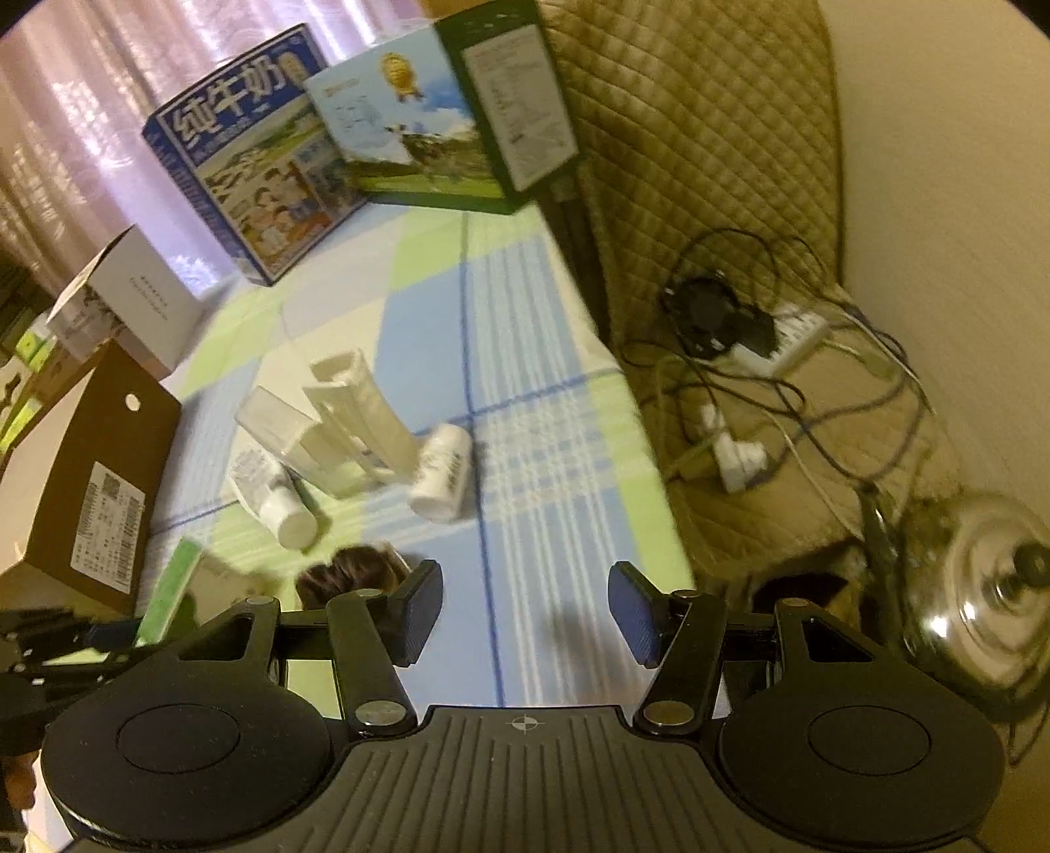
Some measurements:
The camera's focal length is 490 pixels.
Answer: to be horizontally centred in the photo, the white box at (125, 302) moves right.
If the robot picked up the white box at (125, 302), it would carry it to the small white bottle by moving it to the right in the frame.
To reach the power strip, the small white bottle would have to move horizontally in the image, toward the right.
